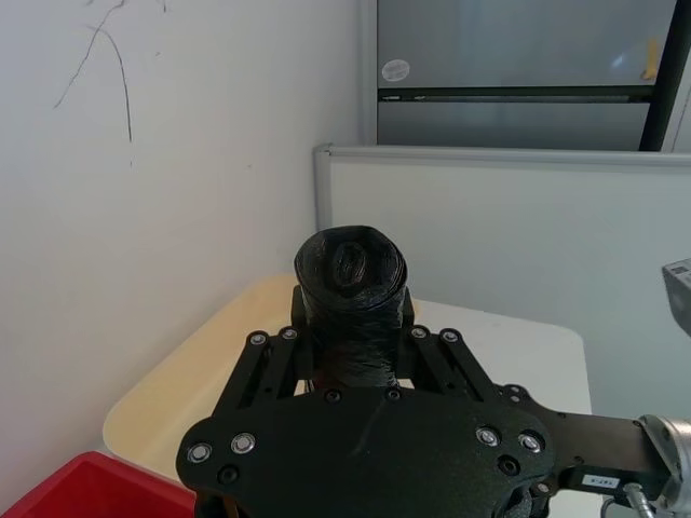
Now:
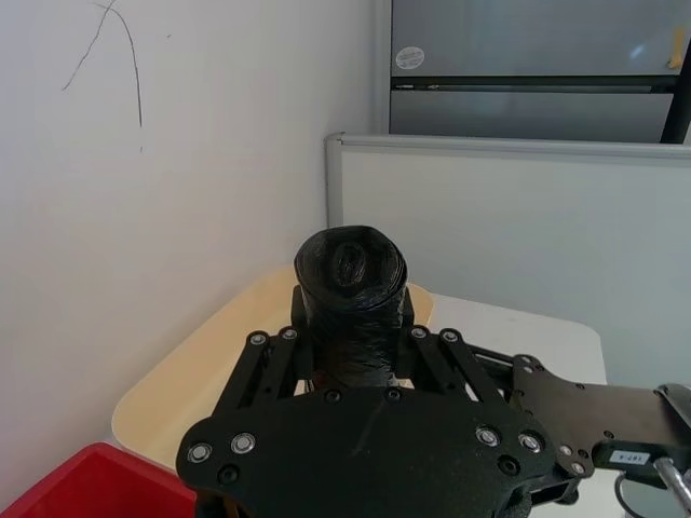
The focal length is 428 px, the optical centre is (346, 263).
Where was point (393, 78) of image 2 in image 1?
[380, 90]
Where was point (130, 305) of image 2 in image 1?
[121, 316]
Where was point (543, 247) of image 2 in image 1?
[529, 253]
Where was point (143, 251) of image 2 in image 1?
[133, 263]
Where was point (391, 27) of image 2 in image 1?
[377, 41]
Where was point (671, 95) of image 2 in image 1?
[647, 104]
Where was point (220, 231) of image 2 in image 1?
[211, 242]
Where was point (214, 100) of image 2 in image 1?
[203, 115]
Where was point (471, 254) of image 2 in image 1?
[459, 260]
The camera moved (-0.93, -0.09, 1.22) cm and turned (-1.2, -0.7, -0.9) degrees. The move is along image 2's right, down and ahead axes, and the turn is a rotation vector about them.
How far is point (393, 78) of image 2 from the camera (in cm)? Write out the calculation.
In image 1: (380, 90)
Lens distortion: small
Without the rotation = (380, 90) rotated by (1.2, 0.7, 0.9) degrees = (388, 80)
Disparity in x = 388 − 393 = -5 px, too small to triangulate
Depth ≈ 96.2 cm
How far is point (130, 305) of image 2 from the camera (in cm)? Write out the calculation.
In image 1: (121, 316)
Lens distortion: small
Without the rotation = (121, 316) rotated by (1.2, 0.7, 0.9) degrees = (127, 303)
Disparity in x = 127 − 130 = -3 px, too small to triangulate
Depth ≈ 46.6 cm
